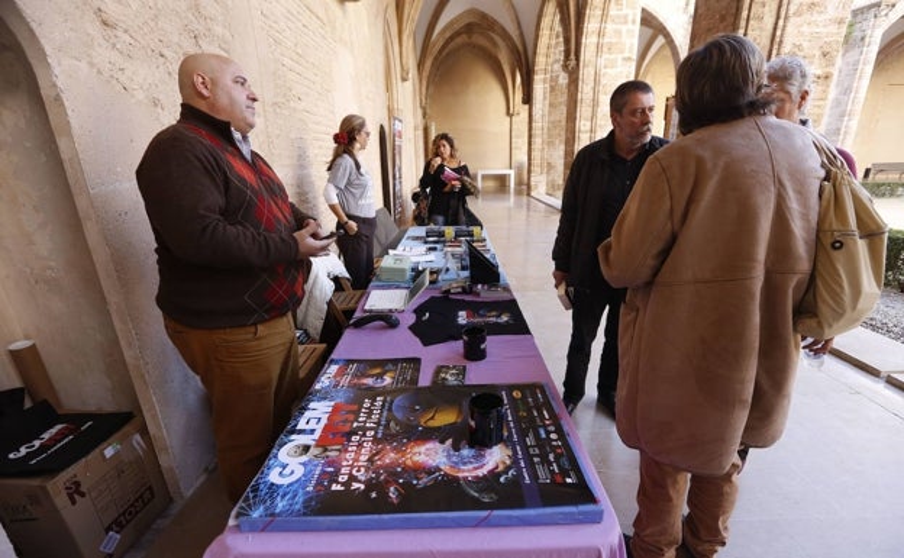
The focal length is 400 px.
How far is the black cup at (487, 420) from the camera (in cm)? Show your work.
Edge pixels: (486, 391), (486, 448)
Real span ≈ 14.5 cm
Span in the image = 448 - 391 = 57 px
Depth = focal length · real span / span in the image = 400 · 14.5 / 57 = 101.8 cm
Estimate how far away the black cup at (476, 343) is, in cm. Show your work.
Edge pixels: (474, 324), (474, 361)
Real span ≈ 14.0 cm
Span in the image = 361 - 324 = 37 px
Depth = focal length · real span / span in the image = 400 · 14.0 / 37 = 151.4 cm
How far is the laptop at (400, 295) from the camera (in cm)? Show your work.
Edge pixels: (363, 308), (429, 283)
Real span ≈ 38.1 cm
Span in the image = √((429 - 363)² + (308 - 283)²) = 71 px
Depth = focal length · real span / span in the image = 400 · 38.1 / 71 = 214.6 cm
